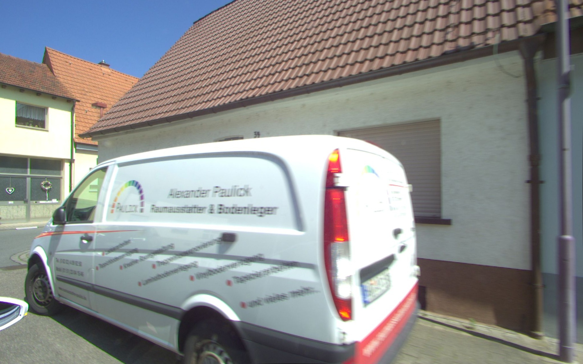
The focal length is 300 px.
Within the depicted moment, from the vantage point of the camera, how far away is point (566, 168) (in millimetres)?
2827

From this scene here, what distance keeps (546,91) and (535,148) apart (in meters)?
0.65

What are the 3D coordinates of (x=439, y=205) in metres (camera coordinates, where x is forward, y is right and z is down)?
(4.07, 2.02, 0.24)

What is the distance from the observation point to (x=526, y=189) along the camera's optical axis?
3.43 m

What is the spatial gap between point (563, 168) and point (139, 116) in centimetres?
858

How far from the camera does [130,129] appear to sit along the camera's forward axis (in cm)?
765

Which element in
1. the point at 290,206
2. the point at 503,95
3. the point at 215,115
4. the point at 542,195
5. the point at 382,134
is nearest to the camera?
the point at 290,206

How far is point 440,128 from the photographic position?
4.10m

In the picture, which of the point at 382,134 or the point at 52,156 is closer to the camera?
the point at 382,134

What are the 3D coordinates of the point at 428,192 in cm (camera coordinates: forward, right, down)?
(415, 190, 7)

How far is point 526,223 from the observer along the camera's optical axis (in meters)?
3.45

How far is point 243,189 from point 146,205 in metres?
1.10

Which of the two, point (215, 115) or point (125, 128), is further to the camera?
point (125, 128)

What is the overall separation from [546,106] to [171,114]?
668 centimetres

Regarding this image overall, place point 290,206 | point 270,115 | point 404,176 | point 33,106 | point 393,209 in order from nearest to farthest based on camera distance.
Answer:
point 290,206, point 393,209, point 404,176, point 270,115, point 33,106

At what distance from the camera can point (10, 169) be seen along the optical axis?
14.8 metres

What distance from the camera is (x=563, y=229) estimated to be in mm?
3256

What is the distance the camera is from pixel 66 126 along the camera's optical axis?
16.4 m

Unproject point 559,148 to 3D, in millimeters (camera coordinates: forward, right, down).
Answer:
(3306, 2972, -414)

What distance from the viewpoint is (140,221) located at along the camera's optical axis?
2.54 m

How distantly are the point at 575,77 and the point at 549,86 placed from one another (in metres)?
0.34

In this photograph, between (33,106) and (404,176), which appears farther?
(33,106)

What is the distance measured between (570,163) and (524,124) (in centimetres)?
84
